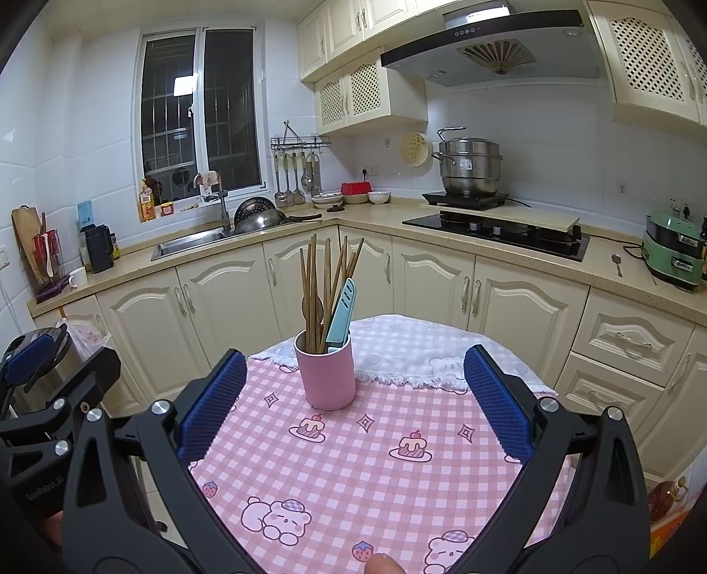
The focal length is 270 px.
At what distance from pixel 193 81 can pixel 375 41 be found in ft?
3.954

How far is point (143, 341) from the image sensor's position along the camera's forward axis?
94.8 cm

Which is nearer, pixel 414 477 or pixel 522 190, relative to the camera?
pixel 414 477

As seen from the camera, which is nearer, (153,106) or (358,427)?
(358,427)

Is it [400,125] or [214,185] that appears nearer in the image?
[214,185]

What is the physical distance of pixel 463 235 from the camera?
3.088 feet

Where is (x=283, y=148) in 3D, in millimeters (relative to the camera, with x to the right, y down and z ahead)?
(-501, -855, 1705)

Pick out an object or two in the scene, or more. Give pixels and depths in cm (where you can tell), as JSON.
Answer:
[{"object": "white fringed cloth", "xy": [442, 349], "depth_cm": 48.5}, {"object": "black hob", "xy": [499, 234], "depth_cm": 89.0}, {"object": "small round table", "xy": [442, 508]}]

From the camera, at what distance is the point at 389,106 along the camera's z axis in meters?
1.235

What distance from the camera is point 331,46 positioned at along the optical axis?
124.6cm

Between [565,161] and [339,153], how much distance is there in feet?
5.207

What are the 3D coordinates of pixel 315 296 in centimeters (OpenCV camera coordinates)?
(-6.0, 3.7, 40.3)

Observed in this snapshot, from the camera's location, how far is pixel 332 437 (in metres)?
0.325

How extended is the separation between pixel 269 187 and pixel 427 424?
1.807 m

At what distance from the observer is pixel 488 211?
933 mm

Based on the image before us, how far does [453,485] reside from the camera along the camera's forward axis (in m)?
0.234

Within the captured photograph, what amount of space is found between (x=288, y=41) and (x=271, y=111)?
2.053 feet

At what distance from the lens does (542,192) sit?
1045 millimetres
